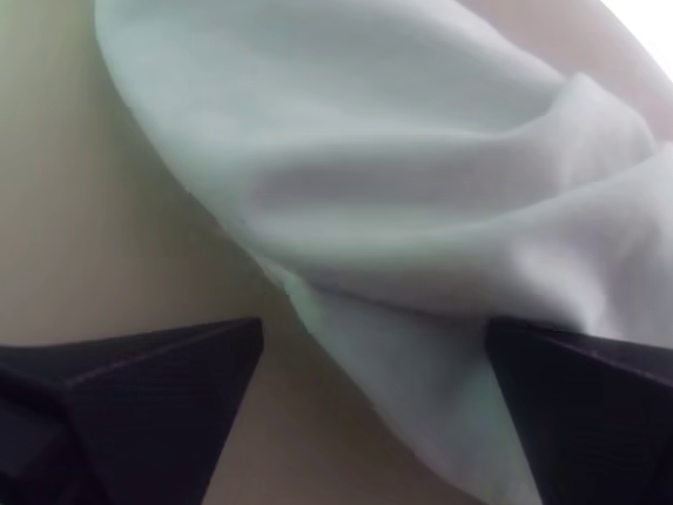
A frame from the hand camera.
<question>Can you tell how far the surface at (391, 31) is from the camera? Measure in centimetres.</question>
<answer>13.0</answer>
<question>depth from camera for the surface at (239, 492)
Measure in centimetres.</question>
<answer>12.9</answer>
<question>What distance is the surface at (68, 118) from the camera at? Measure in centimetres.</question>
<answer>17.5</answer>
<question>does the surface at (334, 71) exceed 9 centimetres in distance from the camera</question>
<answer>yep</answer>
